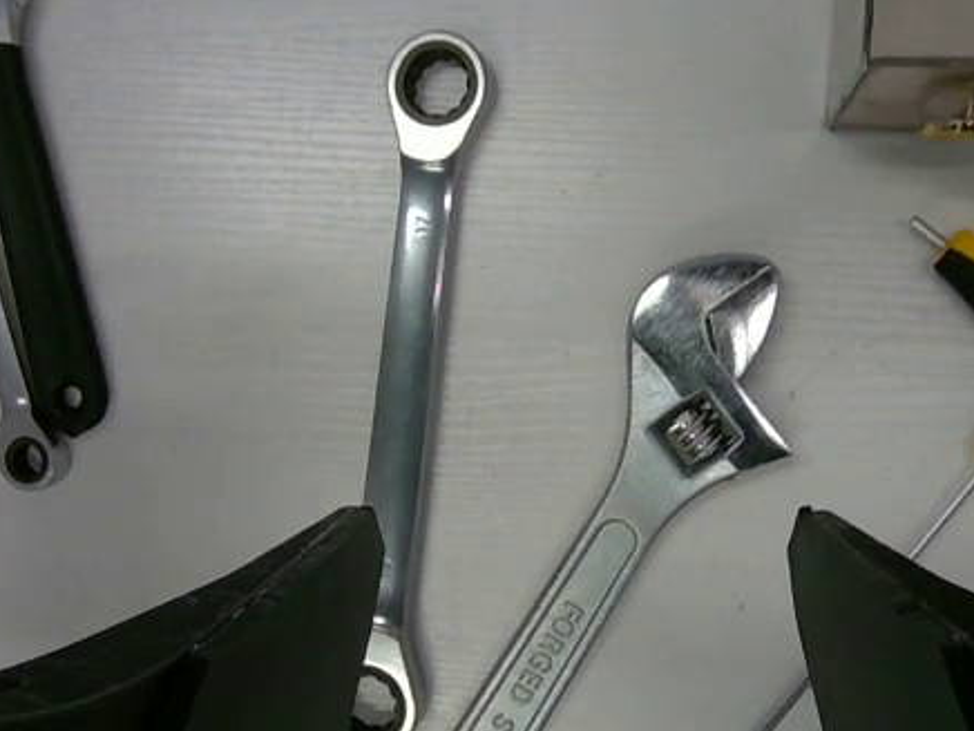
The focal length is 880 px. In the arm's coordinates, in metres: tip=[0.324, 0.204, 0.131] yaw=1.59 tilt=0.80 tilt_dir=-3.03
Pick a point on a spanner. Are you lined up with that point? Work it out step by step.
Spanner: at (436, 139)
Going straight down, the gripper lands at: (627, 448)
Error right in the image: about -0.057 m
Error up in the image: about 0.095 m
Image right, in the arm's axes = (cos(yaw), sin(yaw)) = (cos(1.59), sin(1.59)) = (-0.019, 1.000)
Image up, in the arm's axes = (-sin(yaw), cos(yaw)) = (-1.000, -0.019)
Move = error right * image right + error up * image up = -0.057 * (-0.019, 1.000) + 0.095 * (-1.000, -0.019) = (-0.094, -0.059) m
Goal = tip + move = (0.324, 0.204) + (-0.094, -0.059) = (0.230, 0.145) m
Distance to move = sqrt((-0.094)^2 + (-0.059)^2) = 0.111 m
Lined up (within 0.02 m)? 0.111 >= 0.02, so no
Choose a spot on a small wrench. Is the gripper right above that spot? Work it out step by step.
Small wrench: at (34, 459)
Going straight down, the gripper lands at: (627, 448)
Error right in the image: about -0.206 m
Error up in the image: about -0.004 m
Image right, in the arm's axes = (cos(yaw), sin(yaw)) = (cos(1.59), sin(1.59)) = (-0.019, 1.000)
Image up, in the arm's axes = (-sin(yaw), cos(yaw)) = (-1.000, -0.019)
Move = error right * image right + error up * image up = -0.206 * (-0.019, 1.000) + (-0.004) * (-1.000, -0.019) = (0.008, -0.206) m
Goal = tip + move = (0.324, 0.204) + (0.008, -0.206) = (0.332, -0.002) m
Distance to move = sqrt(0.008^2 + (-0.206)^2) = 0.206 m
Lined up (within 0.02 m)? 0.206 >= 0.02, so no
